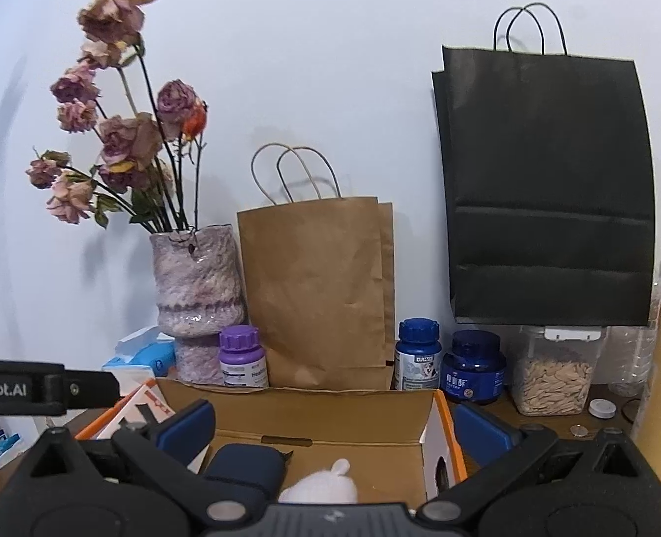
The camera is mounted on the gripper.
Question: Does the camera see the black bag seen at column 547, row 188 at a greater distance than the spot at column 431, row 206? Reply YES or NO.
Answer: NO

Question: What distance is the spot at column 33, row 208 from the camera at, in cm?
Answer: 71.5 cm

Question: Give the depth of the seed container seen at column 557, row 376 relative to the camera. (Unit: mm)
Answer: 361 mm

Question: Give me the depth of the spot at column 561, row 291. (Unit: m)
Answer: 0.342 m

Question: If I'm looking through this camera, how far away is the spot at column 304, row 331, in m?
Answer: 0.468 m

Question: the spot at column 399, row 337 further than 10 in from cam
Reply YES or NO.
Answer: YES

